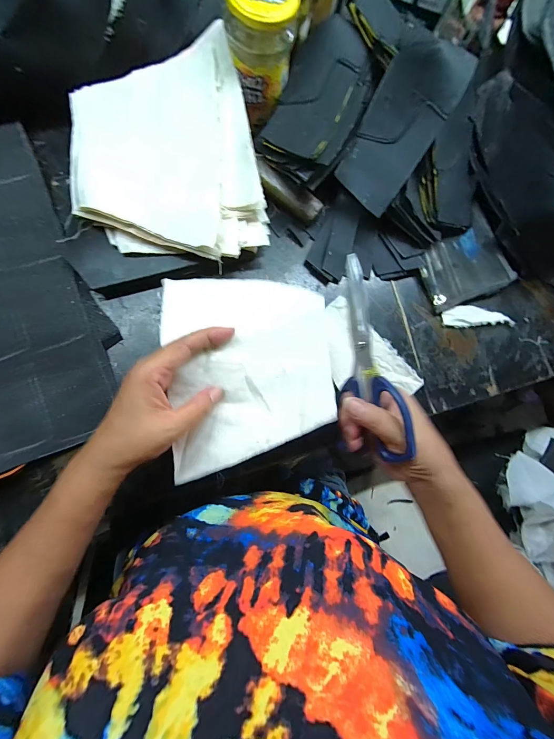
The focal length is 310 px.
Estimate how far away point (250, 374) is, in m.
0.288
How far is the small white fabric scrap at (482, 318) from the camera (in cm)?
42.6
